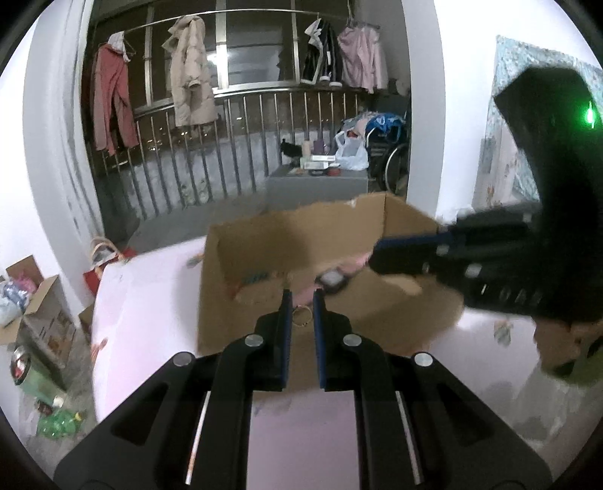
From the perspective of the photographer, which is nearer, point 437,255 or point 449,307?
point 437,255

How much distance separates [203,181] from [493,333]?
2309 millimetres

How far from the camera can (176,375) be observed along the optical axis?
5.4 cm

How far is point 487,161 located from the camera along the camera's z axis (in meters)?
1.146

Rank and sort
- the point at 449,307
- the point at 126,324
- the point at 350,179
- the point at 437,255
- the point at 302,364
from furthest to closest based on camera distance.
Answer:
the point at 350,179
the point at 126,324
the point at 449,307
the point at 302,364
the point at 437,255

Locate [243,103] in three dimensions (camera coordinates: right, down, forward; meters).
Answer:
(-0.572, -1.279, 1.852)

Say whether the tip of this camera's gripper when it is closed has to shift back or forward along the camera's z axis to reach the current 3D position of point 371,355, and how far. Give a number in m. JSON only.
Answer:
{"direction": "back", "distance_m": 0.065}

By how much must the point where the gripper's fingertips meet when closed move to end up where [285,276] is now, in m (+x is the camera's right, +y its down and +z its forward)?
(-0.030, 0.024, 0.247)

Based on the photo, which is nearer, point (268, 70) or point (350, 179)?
point (350, 179)

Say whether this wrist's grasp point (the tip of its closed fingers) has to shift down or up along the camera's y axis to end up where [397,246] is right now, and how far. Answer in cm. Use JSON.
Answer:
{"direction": "up", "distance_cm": 3.1}

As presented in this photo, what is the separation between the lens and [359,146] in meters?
1.274

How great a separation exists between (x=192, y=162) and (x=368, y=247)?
205.4 cm

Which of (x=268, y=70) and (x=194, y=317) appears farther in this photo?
(x=268, y=70)

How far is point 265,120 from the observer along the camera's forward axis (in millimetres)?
1997

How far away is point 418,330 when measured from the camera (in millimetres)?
213

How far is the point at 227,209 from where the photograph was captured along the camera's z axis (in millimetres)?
1979

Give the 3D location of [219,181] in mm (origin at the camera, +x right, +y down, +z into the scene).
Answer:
(-821, -569, 2107)

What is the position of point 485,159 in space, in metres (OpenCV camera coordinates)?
(1.267, -0.564, 1.178)

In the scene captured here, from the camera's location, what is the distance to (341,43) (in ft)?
5.249

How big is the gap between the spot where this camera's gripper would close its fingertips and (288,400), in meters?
0.151

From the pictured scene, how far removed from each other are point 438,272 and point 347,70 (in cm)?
234.8

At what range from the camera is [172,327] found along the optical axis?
0.288 metres

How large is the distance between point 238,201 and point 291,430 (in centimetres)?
211.2

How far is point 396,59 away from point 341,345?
2.321 metres

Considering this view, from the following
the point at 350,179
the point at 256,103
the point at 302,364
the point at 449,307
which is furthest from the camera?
the point at 256,103

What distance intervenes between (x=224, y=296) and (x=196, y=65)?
149.0 cm

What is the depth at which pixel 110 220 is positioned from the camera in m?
1.553
